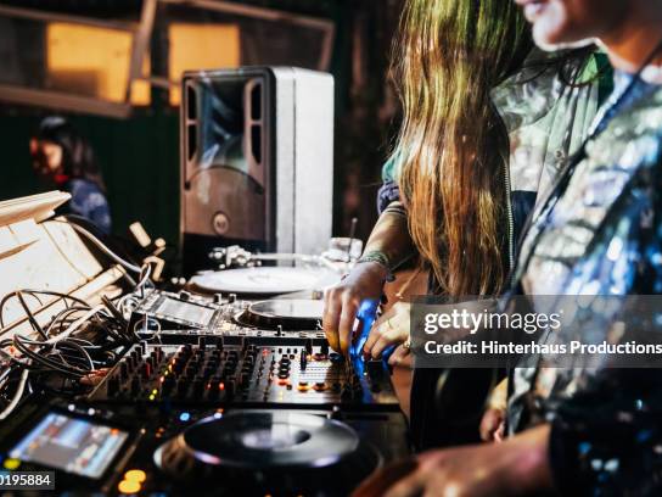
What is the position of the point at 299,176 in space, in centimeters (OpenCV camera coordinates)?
(-10, -24, 250)

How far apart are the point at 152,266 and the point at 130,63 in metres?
4.01

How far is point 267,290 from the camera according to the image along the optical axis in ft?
6.28

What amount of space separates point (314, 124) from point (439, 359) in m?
1.41

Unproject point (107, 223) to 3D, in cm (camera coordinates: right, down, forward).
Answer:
(-118, -13, 398)

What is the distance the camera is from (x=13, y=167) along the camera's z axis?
626 cm

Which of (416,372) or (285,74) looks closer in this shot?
(416,372)

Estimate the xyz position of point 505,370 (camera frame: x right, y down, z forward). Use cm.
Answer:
(29, 20, 122)

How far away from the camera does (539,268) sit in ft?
2.77

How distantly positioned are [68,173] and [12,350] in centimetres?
311

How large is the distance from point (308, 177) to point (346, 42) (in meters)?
3.89

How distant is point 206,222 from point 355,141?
3.32 meters

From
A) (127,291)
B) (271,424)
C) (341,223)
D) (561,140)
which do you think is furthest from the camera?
(341,223)

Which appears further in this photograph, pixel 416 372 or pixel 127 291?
pixel 127 291

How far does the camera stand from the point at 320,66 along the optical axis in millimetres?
6057

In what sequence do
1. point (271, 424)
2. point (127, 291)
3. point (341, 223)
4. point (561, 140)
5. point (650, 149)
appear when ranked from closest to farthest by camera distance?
point (650, 149) < point (271, 424) < point (561, 140) < point (127, 291) < point (341, 223)

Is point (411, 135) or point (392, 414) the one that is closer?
point (392, 414)

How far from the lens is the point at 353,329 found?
1239 millimetres

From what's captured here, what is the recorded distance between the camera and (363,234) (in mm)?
5891

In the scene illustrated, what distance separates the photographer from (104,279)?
196 centimetres

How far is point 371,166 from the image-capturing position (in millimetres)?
5722

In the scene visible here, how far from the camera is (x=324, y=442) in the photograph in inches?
30.9

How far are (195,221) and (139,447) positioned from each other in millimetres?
1867
